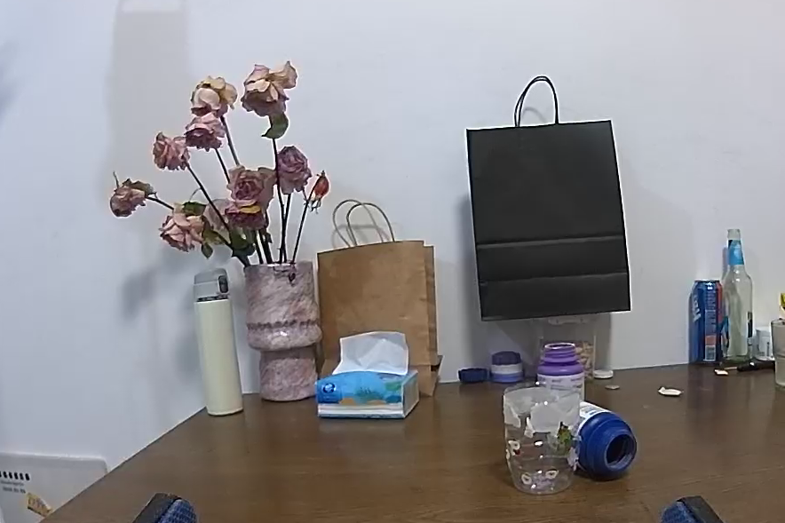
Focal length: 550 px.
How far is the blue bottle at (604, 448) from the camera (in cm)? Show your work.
Physical size ≈ 6.7 cm
Opposite edges: (598, 480), (612, 412)
Apparent size = √((612 − 598)² + (480 − 412)²) = 69 px
Distance = focal length × physical size / apparent size = 550 × 6.7 / 69 = 53.4 cm
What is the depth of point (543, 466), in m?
0.476
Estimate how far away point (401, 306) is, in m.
0.923
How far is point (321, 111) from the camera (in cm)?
95.8
